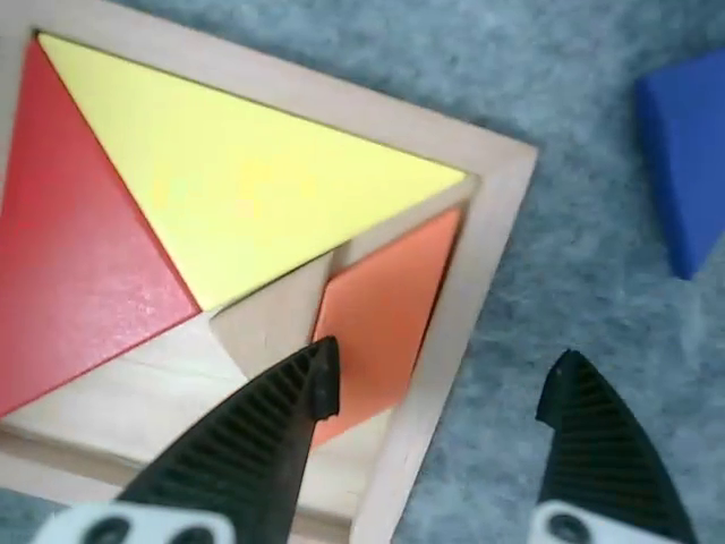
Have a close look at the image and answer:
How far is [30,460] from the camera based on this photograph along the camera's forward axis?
5.34 inches

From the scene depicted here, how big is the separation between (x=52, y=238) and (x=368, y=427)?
9.2 cm

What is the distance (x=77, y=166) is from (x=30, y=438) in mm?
76

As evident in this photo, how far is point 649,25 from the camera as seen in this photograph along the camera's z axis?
0.392 ft

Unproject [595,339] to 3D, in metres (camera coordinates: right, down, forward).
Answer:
(0.062, 0.019, 0.135)

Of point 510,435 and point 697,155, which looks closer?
point 697,155

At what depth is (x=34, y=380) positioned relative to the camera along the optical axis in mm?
130

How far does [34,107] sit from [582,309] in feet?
0.46

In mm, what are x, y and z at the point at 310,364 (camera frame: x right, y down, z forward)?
(-10, 22, 113)

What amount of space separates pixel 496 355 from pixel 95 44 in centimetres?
12.2

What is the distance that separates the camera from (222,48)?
0.375 feet

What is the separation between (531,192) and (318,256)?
0.180ft

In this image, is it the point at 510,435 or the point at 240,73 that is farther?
the point at 510,435

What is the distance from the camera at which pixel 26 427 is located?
13.9cm

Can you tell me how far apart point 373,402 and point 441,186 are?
0.06 m

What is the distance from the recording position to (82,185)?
0.12 m

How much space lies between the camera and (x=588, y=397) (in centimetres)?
10.3

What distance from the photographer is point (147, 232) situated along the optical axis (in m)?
0.12

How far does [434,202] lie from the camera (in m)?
0.12

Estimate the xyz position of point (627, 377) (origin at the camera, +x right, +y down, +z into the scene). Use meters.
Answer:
(0.072, 0.030, 0.137)
